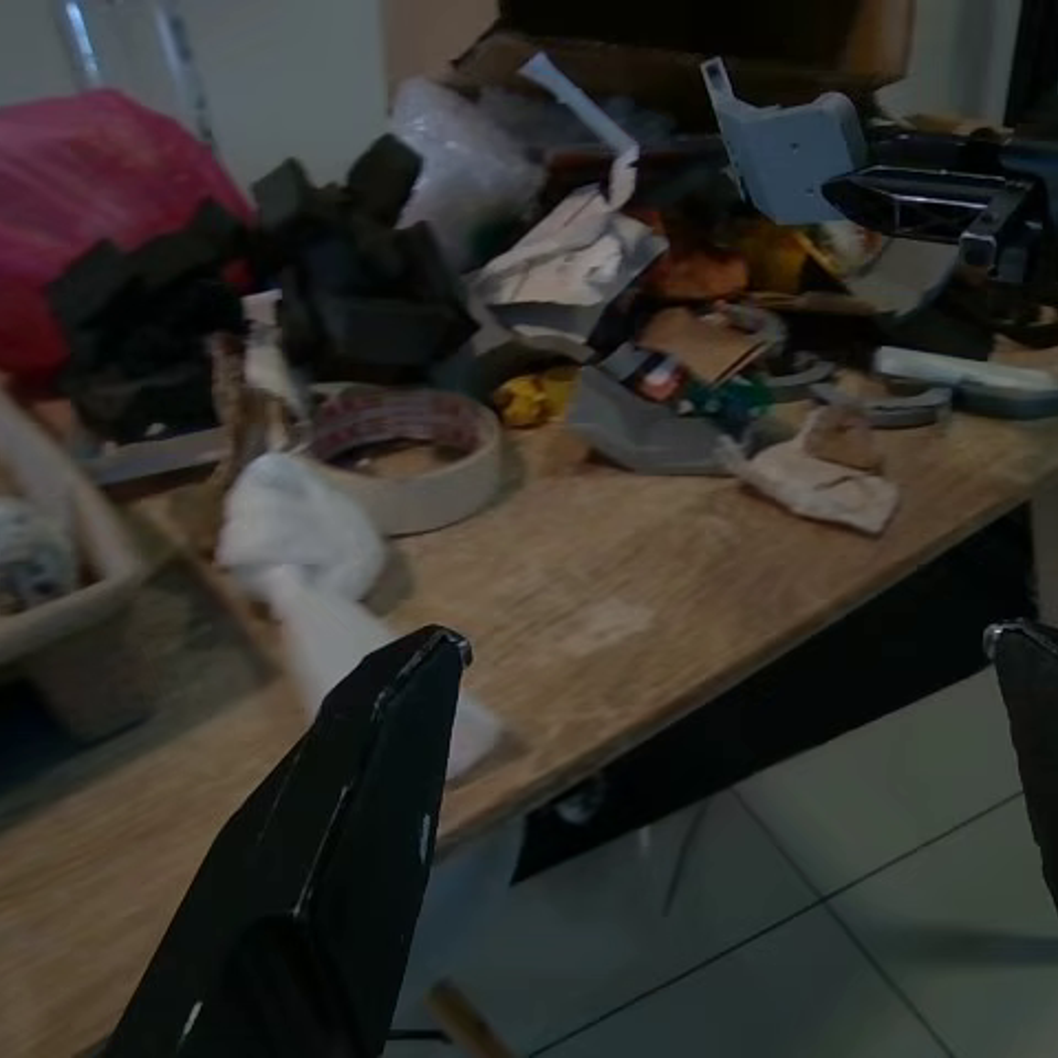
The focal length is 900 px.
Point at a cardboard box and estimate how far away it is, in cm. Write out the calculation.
Pixel: (838, 56)
Edges: (455, 65), (907, 65)
Apparent size = 907 − 455 = 452 px
Physical size ≈ 24.6 cm
Depth = focal length × physical size / apparent size = 900 × 24.6 / 452 = 49.0 cm
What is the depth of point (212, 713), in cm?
26.7
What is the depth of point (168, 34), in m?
0.629
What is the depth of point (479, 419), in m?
0.390
